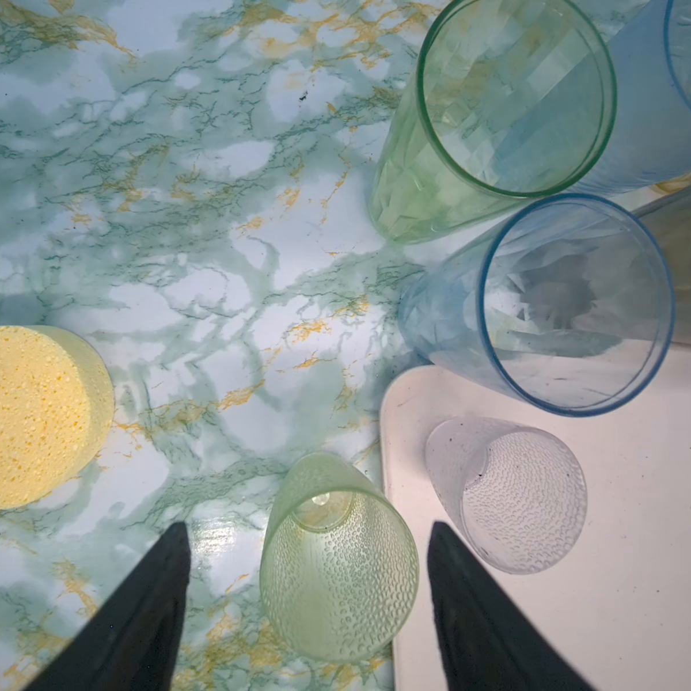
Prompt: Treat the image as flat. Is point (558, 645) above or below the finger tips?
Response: below

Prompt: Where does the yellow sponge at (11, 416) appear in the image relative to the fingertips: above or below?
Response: above

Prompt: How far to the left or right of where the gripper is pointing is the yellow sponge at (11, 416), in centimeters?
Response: left by 17.6cm

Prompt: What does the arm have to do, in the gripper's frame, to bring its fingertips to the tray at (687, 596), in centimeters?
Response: right by 29.6cm, then down by 22.5cm, then forward by 11.2cm

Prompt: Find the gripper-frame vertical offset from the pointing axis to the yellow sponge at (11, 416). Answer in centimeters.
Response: down by 6.5cm

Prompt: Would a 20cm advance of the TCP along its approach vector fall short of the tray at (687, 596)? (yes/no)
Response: no

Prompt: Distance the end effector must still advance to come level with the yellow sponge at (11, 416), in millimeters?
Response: around 125mm

